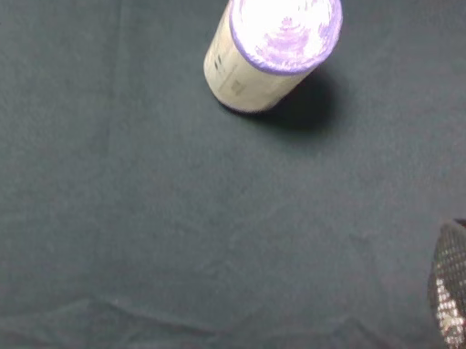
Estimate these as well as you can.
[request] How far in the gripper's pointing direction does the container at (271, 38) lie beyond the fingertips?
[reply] It's 193 mm.
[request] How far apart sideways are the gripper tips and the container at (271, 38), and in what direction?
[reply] Should be 47 mm to the right.
